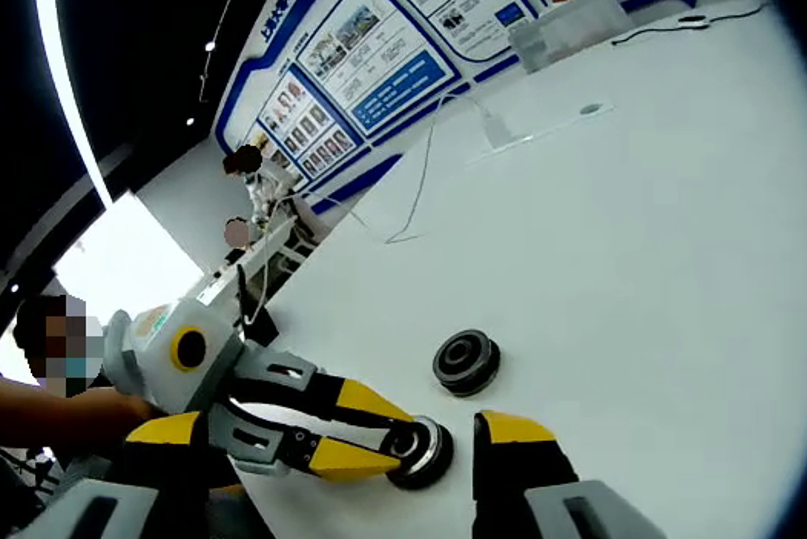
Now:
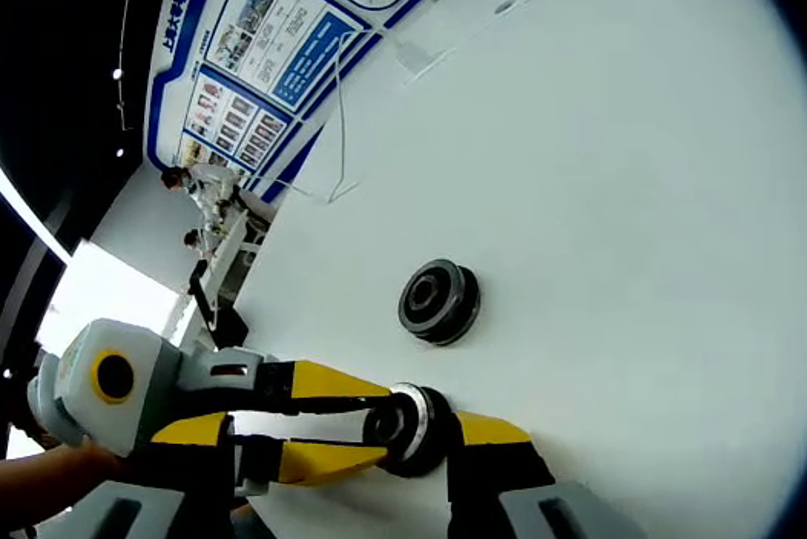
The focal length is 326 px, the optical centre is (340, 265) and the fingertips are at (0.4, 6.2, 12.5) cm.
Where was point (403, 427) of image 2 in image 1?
[416, 448]
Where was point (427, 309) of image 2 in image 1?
[457, 365]
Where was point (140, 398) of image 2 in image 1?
[203, 372]
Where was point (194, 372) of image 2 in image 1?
[252, 364]
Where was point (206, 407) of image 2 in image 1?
[252, 395]
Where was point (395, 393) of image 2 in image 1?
[415, 422]
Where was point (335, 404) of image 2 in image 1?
[366, 419]
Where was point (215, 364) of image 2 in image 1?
[273, 363]
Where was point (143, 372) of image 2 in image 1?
[212, 352]
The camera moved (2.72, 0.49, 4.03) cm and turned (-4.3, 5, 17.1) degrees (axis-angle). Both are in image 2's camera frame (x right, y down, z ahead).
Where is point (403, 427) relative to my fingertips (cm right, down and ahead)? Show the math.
Match in image 1: (416, 448)
Lens distortion: too large to triangulate
Estimated depth ≈ 12.2 cm
Right of the camera ≈ 2.6 cm
Down from the camera ≈ 6.8 cm
From the fingertips = (right, down, depth) - fingertips = (2.6, 6.8, 12.2) - (0.4, 6.2, 12.5) = (2.2, 0.6, -0.3) cm
Would the fingertips close on that exact spot? maybe
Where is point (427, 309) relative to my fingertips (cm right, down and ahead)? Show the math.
Match in image 1: (457, 365)
Lens distortion: too large to triangulate
Estimated depth ≈ 15.0 cm
Right of the camera = (x - centre x) · depth / focal length = (427 - 340) · 15.0 / 326 = 4.0 cm
Down from the camera = (y - centre y) · depth / focal length = (309 - 265) · 15.0 / 326 = 2.0 cm
From the fingertips = (right, down, depth) - fingertips = (4.0, 2.0, 15.0) - (0.4, 6.2, 12.5) = (3.6, -4.2, 2.5) cm
Would the fingertips close on that exact spot? no
